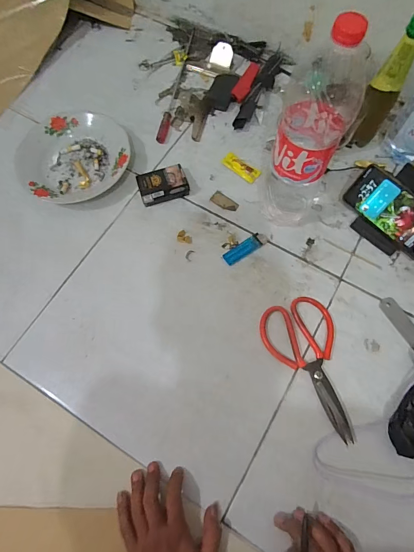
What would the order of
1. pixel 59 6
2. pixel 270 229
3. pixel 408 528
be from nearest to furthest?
pixel 408 528
pixel 270 229
pixel 59 6

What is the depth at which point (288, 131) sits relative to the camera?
413 millimetres

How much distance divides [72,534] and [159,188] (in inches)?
20.92

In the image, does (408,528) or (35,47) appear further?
(35,47)

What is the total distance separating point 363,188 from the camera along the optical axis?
1.870 ft

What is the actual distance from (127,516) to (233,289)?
35.1cm

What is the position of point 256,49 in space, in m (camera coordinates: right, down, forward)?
(0.111, -0.514, 0.749)

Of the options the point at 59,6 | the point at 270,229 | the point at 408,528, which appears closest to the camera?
the point at 408,528

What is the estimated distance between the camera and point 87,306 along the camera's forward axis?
55.3cm

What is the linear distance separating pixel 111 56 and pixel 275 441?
0.869 metres

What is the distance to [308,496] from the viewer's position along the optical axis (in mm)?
449

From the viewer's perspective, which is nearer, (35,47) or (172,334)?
(172,334)

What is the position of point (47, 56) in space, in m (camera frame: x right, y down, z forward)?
(-0.369, -0.505, 0.762)

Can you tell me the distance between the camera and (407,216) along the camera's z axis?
0.539m

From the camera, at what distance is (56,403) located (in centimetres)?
49.8

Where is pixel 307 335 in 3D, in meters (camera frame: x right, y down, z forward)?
(0.159, 0.095, 0.524)

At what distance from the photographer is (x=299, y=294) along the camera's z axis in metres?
0.552

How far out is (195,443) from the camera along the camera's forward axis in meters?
0.474

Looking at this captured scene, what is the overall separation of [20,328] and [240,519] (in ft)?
1.428

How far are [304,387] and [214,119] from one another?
543 mm

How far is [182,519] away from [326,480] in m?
0.200

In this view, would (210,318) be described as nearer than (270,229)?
Yes

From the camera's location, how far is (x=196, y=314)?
539mm
